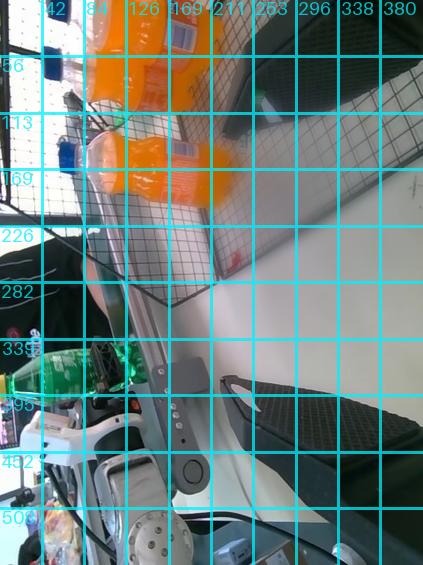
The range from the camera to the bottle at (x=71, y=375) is thirty-nine centimetres.
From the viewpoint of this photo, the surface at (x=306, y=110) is nine centimetres away.
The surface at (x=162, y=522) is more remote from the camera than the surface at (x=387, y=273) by six centimetres.
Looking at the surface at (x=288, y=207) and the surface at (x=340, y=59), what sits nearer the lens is the surface at (x=340, y=59).
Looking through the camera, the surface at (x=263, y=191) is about thirty-two centimetres away.
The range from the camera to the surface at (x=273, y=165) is thirty centimetres.
